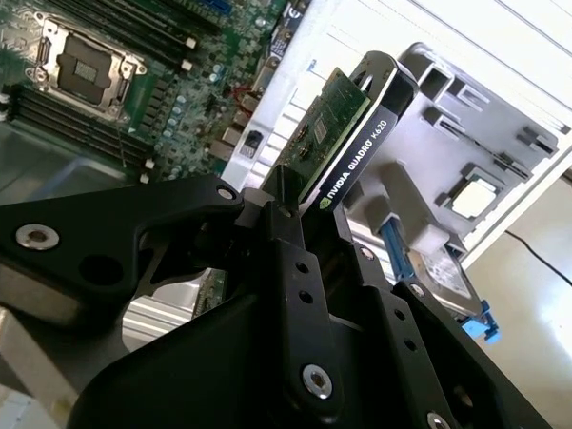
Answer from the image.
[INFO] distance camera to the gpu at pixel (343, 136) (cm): 13
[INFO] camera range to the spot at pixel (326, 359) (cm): 7
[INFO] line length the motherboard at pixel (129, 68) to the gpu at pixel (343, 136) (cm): 31
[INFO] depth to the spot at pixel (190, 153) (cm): 41
